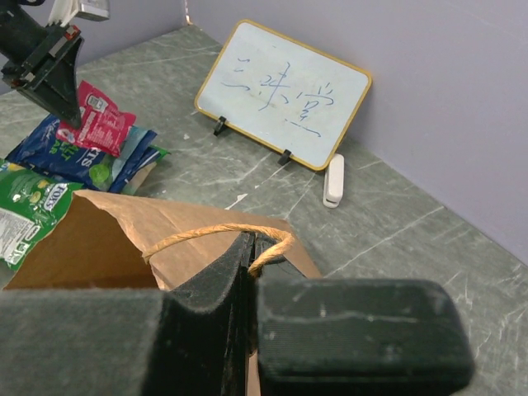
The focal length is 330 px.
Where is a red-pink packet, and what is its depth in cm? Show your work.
Pixel: (103, 131)
Edges: (85, 148), (109, 99)
Apparent size = sqrt((109 - 85)^2 + (148 - 99)^2) = 55 px
Actual size: about 8.3 cm
Distance from the camera = focal length * actual size / apparent size = 330 * 8.3 / 55 = 49.8 cm
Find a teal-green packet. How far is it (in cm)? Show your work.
Pixel: (35, 202)
Edges: (10, 268), (40, 175)
Apparent size = sqrt((40 - 10)^2 + (268 - 175)^2) = 98 px
Actual size: about 13.3 cm
Distance from the camera = focal length * actual size / apparent size = 330 * 13.3 / 98 = 44.8 cm
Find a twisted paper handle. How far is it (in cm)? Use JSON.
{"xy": [277, 252], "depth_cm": 10.3}
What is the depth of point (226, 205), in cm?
57.0
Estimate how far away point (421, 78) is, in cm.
54.2
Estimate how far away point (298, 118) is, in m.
0.62
